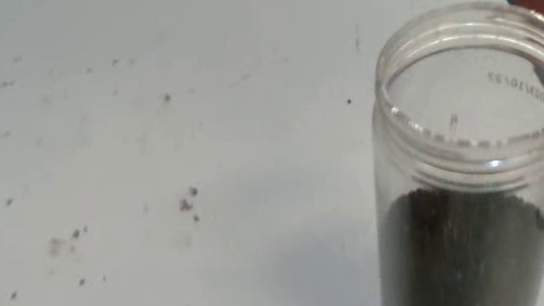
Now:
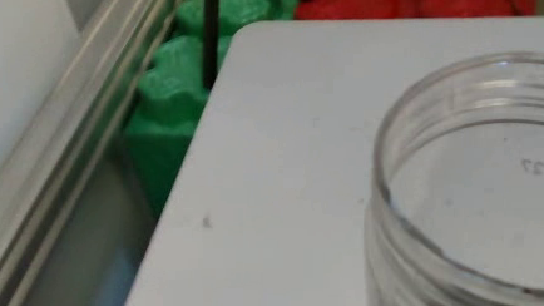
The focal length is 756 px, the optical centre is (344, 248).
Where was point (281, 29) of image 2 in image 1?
out of view
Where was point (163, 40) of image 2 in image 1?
out of view
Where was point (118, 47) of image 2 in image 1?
out of view
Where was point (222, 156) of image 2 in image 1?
out of view
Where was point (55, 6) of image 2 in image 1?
out of view
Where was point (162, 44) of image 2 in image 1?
out of view
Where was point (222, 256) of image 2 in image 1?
out of view
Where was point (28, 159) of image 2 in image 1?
out of view
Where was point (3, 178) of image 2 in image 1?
out of view
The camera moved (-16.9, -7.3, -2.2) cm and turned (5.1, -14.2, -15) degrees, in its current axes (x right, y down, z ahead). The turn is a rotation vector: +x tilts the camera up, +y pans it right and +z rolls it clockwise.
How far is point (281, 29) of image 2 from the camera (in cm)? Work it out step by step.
Same point in image 1: out of view, so can't triangulate
Estimated depth ≈ 78.2 cm
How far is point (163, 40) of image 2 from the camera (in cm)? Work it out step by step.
Same point in image 1: out of view, so can't triangulate
Estimated depth ≈ 91.1 cm
